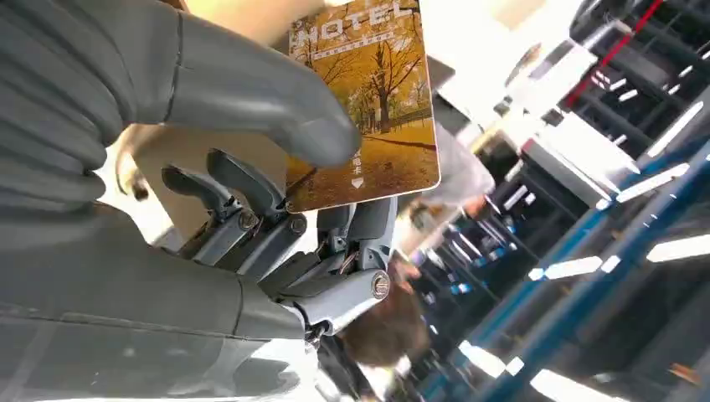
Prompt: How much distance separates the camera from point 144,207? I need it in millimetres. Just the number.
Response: 596

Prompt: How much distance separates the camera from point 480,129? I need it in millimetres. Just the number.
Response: 2766

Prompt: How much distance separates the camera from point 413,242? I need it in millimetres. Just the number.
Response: 3053

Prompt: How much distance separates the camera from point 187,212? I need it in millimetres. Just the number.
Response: 411

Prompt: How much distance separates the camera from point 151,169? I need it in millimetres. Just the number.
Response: 461

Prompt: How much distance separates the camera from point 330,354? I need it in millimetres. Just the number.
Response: 2014

